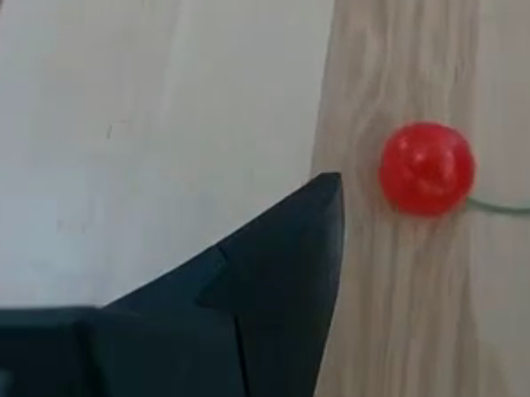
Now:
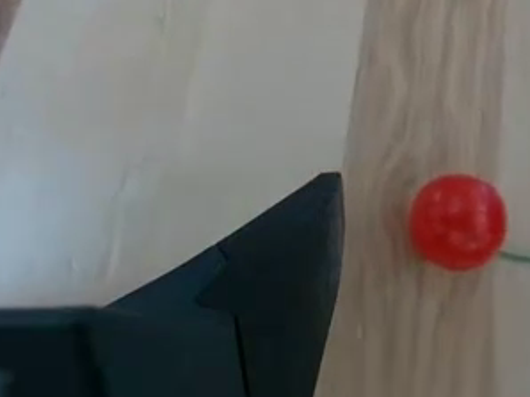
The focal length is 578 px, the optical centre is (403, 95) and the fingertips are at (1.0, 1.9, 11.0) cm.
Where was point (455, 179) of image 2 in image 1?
[422, 127]
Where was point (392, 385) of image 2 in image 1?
[368, 333]
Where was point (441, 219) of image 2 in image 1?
[410, 166]
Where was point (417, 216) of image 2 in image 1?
[386, 164]
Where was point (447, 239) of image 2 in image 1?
[415, 185]
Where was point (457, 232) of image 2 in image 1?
[426, 178]
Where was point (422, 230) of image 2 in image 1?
[391, 177]
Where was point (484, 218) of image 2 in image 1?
[451, 163]
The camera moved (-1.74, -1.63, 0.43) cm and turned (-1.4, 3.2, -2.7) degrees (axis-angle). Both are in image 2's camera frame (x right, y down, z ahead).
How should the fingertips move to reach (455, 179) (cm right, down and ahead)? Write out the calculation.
Same point in image 1: (422, 127)
Lens distortion: small
With the camera's turn undone = (422, 127) rotated by (1.4, -3.2, 2.7) degrees = (389, 113)
Shift in x = 389 - 455 = -66 px
Pixels from centre = 389 - 403 = -14 px
Depth = (focal length * move right - pixels from centre * move ahead) / shift = (578 * (-1.74) - (-14) * 0.43) / (-66) = (-1005.72 - (-6.02)) / (-66) = -999.7 / (-66) = 15.1 cm
Right of the camera = (x - centre x) * depth / focal length = (455 - 403) * 15.1 / 578 = 1.4 cm
Down from the camera = (y - centre y) * depth / focal length = (179 - 95) * 15.1 / 578 = 2.2 cm
From the fingertips = (right, down, depth) - fingertips = (1.4, 2.2, 15.1) - (1.0, 1.9, 11.0) = (0.4, 0.3, 4.1) cm
If I closed now, would that point be between the fingertips? no
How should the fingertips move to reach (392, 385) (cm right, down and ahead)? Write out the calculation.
Same point in image 1: (368, 333)
Lens distortion: small
With the camera's turn undone = (368, 333) rotated by (1.4, -3.2, 2.7) degrees = (325, 315)
Shift in y = 315 - 385 = -70 px
Pixels from centre = 315 - 95 = 220 px
Depth = (focal length * move down - pixels from centre * move ahead) / shift = (578 * (-1.63) - 220 * 0.43) / (-70) = (-942.14 - 94.6) / (-70) = -1036.74 / (-70) = 14.8 cm
Right of the camera = (x - centre x) * depth / focal length = (392 - 403) * 14.8 / 578 = -0.3 cm
Down from the camera = (y - centre y) * depth / focal length = (385 - 95) * 14.8 / 578 = 7.4 cm
From the fingertips = (right, down, depth) - fingertips = (-0.3, 7.4, 14.8) - (1.0, 1.9, 11.0) = (-1.3, 5.5, 3.8) cm
If I closed now, would that point be between the fingertips? no
